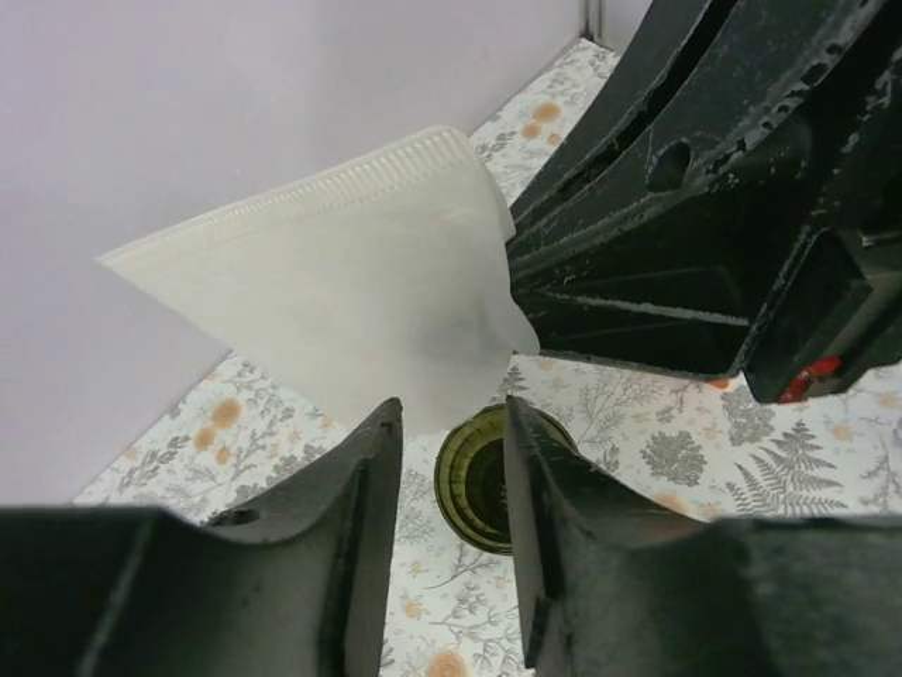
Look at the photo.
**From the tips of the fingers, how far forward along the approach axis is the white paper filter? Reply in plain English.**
Roughly 12 mm ahead of the tips.

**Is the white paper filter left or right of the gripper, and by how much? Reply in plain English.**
13 mm left or so.

